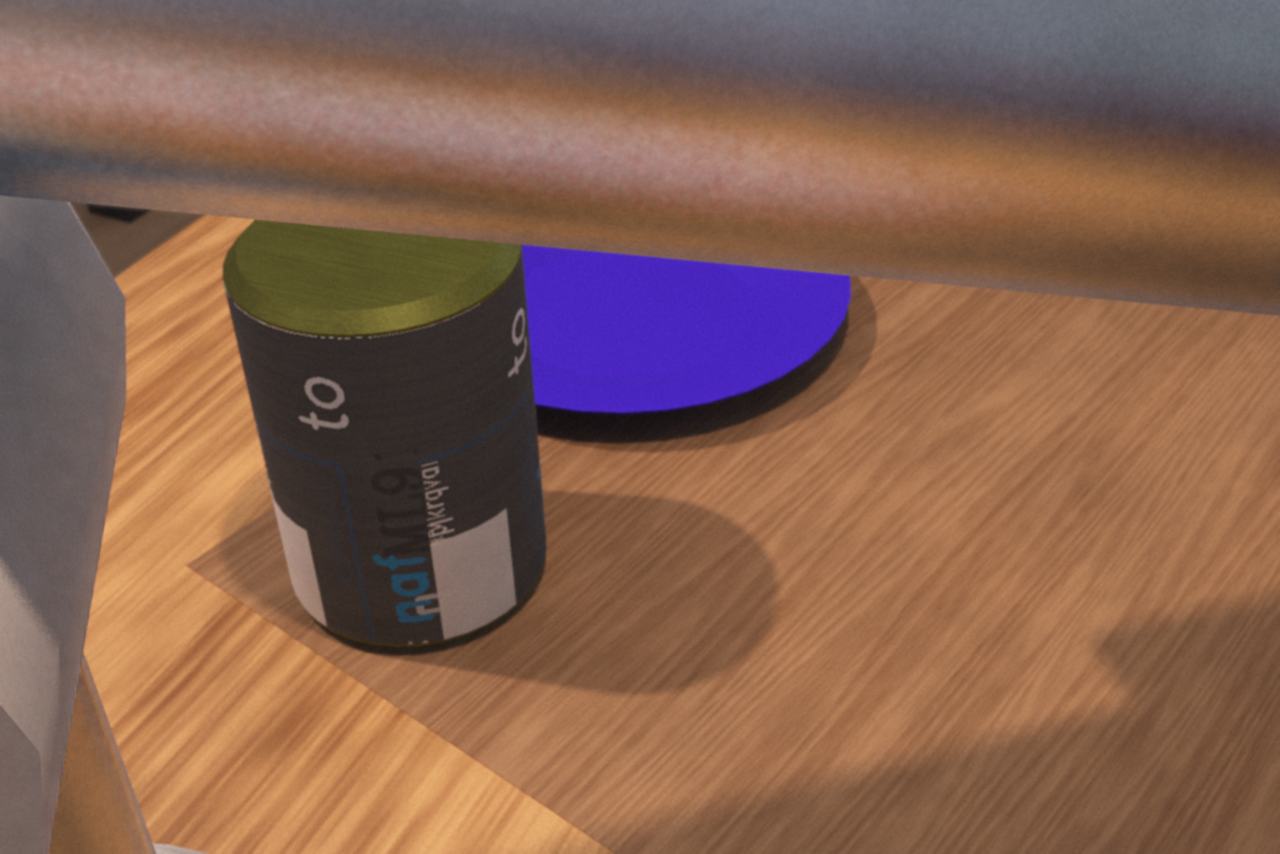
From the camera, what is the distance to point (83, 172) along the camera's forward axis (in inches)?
6.11

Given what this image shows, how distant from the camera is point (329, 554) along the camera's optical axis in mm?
385

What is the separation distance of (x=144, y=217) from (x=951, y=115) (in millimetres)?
2440

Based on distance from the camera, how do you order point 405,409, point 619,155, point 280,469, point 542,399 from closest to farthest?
point 619,155
point 405,409
point 280,469
point 542,399

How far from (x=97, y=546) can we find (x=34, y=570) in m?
0.037

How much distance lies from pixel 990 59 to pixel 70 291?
0.424 ft

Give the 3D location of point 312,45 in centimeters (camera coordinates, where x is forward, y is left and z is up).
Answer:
(14.7, 3.3, 3.8)

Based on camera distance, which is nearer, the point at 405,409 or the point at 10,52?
the point at 10,52

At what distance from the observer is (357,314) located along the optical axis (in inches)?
13.36

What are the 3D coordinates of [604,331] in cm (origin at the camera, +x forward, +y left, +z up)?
(52.1, 1.3, 3.4)

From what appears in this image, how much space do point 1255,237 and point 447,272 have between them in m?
0.199

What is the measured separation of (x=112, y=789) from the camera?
0.227 metres

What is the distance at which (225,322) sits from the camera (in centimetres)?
53.9

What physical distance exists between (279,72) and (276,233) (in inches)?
8.95

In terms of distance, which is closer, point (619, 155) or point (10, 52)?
point (10, 52)

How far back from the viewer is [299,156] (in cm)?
15.6

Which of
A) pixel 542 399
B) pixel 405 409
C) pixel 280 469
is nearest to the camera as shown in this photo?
pixel 405 409

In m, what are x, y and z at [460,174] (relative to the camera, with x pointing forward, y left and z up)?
(0.163, 0.020, 0.028)

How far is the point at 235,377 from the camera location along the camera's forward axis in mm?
511

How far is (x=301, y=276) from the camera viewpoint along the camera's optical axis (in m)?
0.352

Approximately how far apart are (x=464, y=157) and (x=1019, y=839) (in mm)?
254

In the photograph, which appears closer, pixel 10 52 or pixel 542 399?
pixel 10 52

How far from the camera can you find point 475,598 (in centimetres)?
39.8
